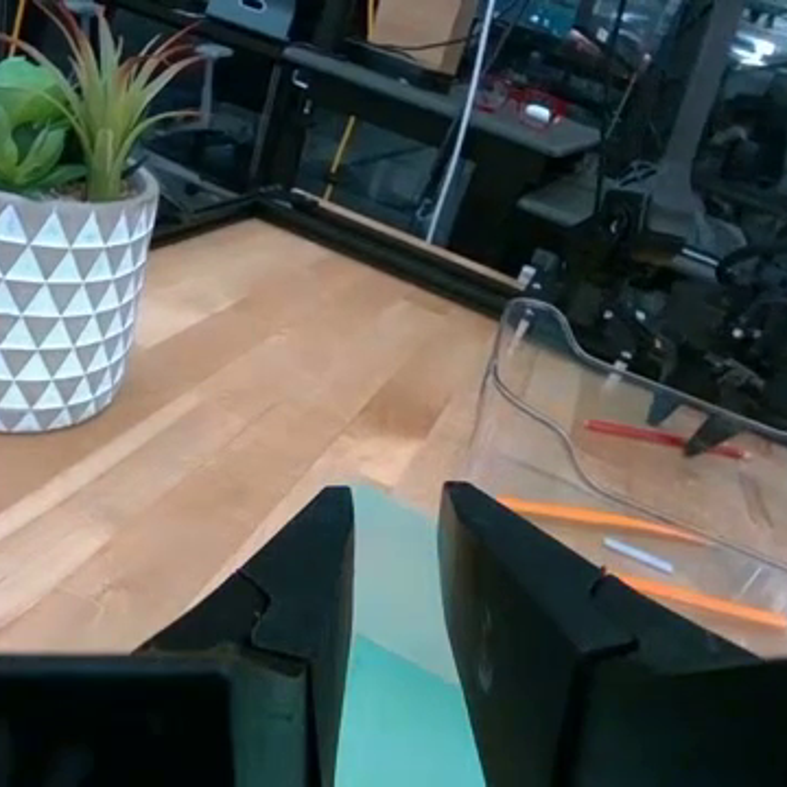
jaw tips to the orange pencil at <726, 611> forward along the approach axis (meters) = 0.240
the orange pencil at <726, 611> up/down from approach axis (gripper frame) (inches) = 7.7 down
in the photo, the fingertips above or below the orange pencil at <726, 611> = above
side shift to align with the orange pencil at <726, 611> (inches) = 8.5 to the right
